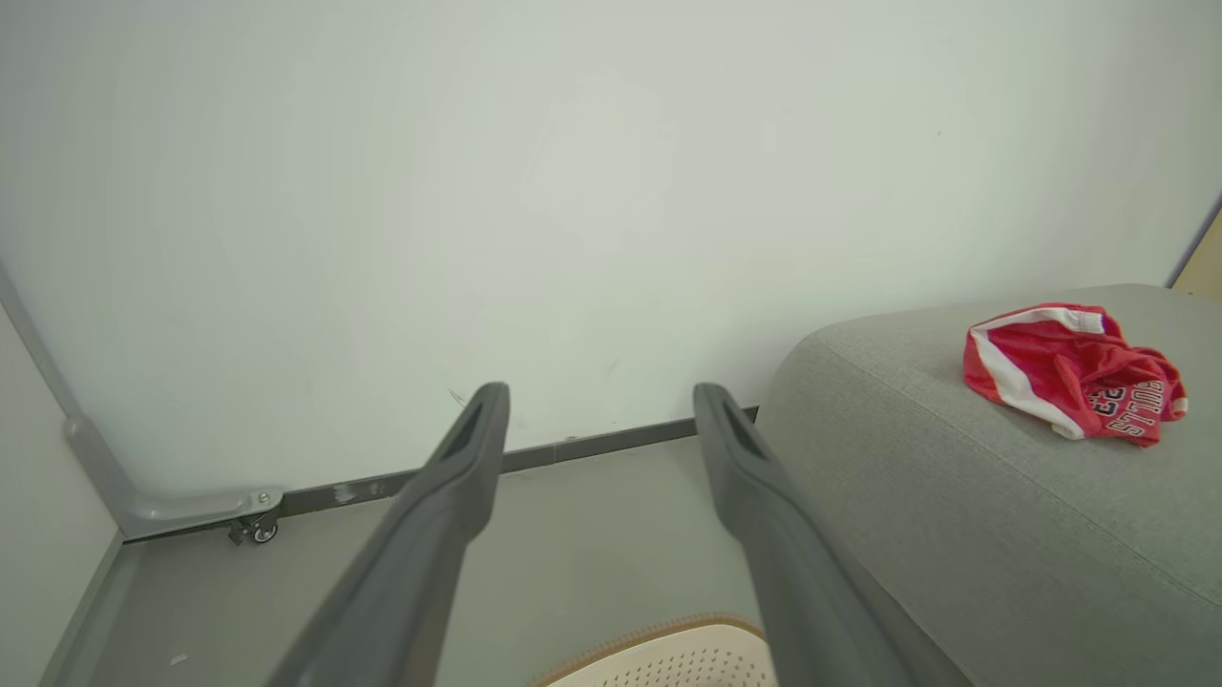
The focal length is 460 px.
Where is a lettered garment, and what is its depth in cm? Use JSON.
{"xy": [1074, 372], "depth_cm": 45.8}
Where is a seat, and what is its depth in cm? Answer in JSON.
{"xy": [954, 534], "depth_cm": 48.2}
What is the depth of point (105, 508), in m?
0.594
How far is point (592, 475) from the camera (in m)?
0.883
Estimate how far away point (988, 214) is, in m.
0.952
